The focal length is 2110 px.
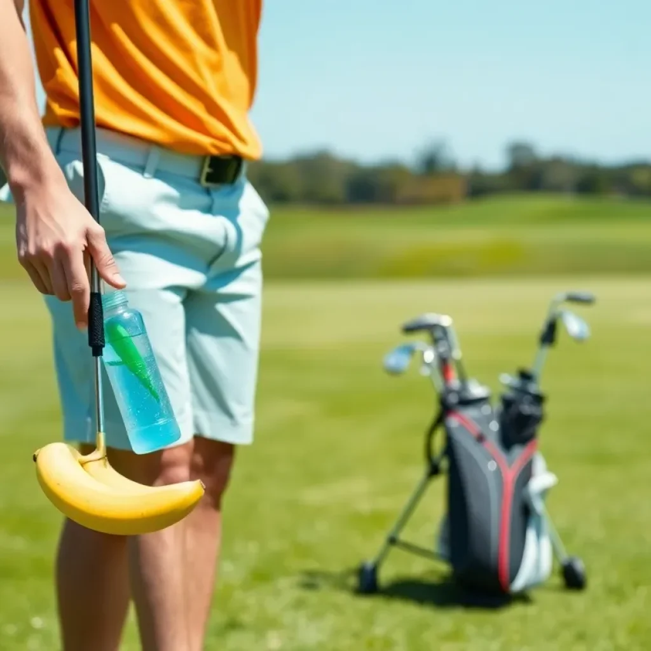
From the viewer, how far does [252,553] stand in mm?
7278

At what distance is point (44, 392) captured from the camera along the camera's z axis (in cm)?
1533

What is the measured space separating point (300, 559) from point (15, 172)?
13.5 ft

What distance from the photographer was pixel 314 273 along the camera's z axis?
62449 millimetres

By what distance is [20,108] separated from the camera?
10.4 ft

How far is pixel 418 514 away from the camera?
827 cm

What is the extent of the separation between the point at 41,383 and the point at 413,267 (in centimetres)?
5219

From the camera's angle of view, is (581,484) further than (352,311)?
No

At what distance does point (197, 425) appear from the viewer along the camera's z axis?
3987mm

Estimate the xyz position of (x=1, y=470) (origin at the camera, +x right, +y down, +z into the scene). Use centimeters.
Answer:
(-158, 71, 1025)

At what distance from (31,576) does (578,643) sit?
1.98 meters

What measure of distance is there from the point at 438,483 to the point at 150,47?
19.1 feet

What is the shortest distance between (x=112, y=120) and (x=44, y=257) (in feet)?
2.14

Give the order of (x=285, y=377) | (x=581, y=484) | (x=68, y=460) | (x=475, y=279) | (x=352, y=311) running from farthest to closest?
(x=475, y=279) > (x=352, y=311) > (x=285, y=377) > (x=581, y=484) > (x=68, y=460)

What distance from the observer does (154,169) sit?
12.0 feet

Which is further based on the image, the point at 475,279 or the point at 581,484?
the point at 475,279

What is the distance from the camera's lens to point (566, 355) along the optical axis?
1873 cm

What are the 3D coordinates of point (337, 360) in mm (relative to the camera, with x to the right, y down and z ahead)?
(109, 310, 18487)

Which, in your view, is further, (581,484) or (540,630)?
(581,484)

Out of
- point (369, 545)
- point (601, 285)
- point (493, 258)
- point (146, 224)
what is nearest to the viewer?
point (146, 224)

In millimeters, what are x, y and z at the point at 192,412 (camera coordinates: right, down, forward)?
(-250, 165, 3971)

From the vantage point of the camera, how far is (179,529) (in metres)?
3.86

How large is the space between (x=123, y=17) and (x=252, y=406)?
2.78 ft
